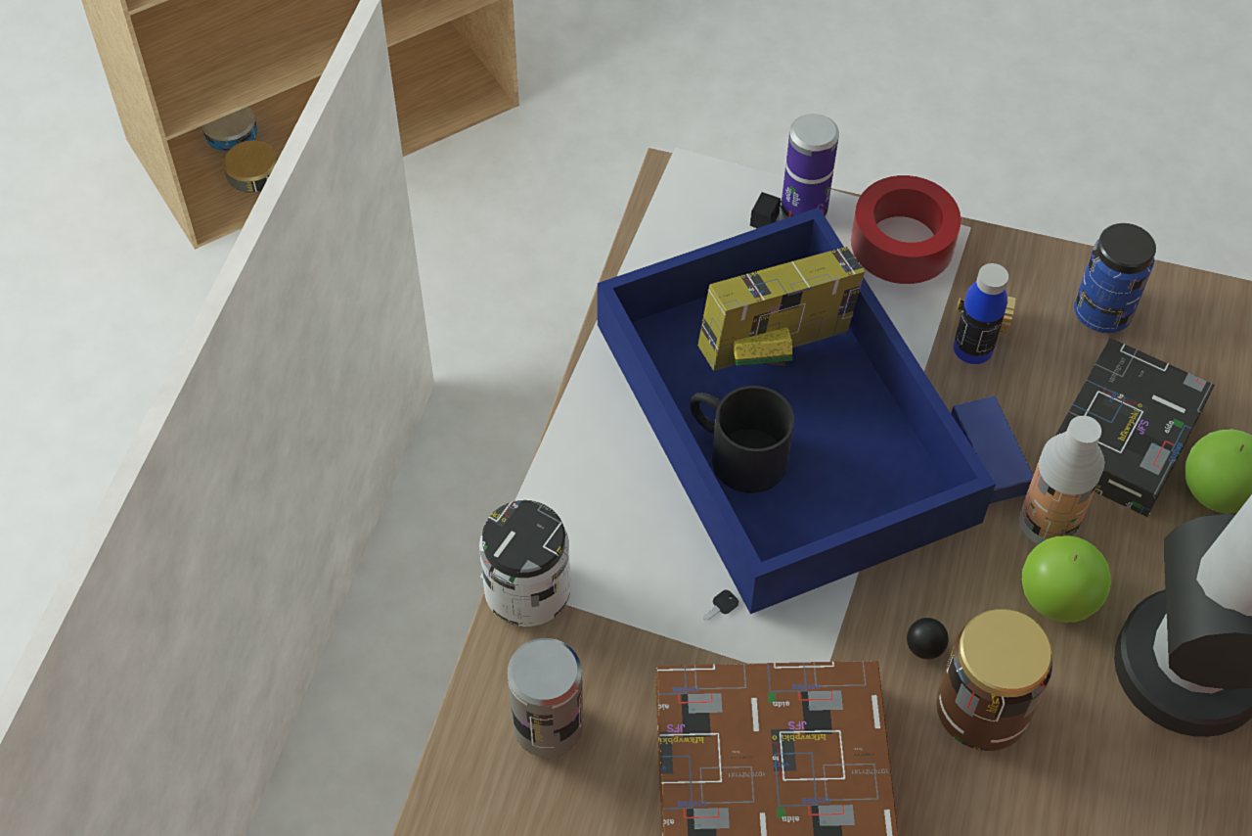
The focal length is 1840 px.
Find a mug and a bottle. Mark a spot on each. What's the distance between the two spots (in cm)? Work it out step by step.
Mug: pixel (748, 429), depth ≈ 190.9 cm
Bottle: pixel (1063, 482), depth ≈ 174.5 cm
Difference across the image ≈ 29.1 cm
Depth difference = 190.9 - 174.5 = 16.4 cm
Straight-line distance = sqrt(difference across the image^2 + depth difference^2) = sqrt(29.1^2 + 16.4^2) = 33.4 cm
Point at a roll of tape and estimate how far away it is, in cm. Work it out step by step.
Pixel: (914, 206)
Opposite edges: (897, 282), (914, 176)
Apparent size = sqrt((914 - 897)^2 + (282 - 176)^2) = 107 px
Real size ≈ 12.4 cm
Distance from the camera = focal length * real size / apparent size = 1840 * 12.4 / 107 = 213.2 cm
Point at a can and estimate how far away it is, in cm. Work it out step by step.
Pixel: (809, 164)
Opposite edges: (804, 212), (816, 114)
Apparent size = sqrt((816 - 804)^2 + (212 - 114)^2) = 99 px
Real size ≈ 11.4 cm
Distance from the camera = focal length * real size / apparent size = 1840 * 11.4 / 99 = 211.9 cm
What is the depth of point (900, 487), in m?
1.88
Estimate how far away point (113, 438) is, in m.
2.65
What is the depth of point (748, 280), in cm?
185.7
